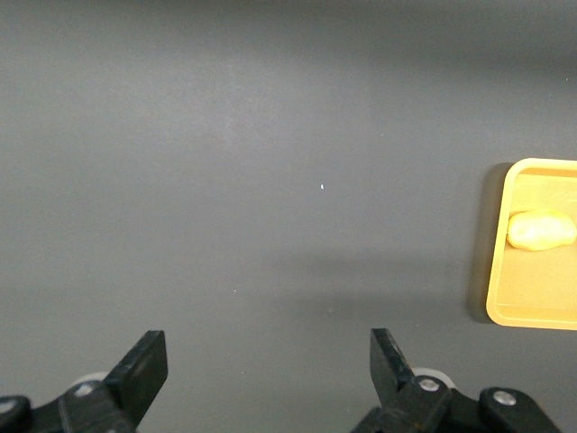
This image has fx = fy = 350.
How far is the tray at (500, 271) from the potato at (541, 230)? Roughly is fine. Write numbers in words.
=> Nine centimetres
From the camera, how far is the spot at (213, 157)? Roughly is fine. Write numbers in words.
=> Fifty-four centimetres
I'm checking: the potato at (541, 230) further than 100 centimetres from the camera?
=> No
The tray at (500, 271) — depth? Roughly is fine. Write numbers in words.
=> Fifty-six centimetres
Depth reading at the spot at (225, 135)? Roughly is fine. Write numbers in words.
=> Fifty-four centimetres
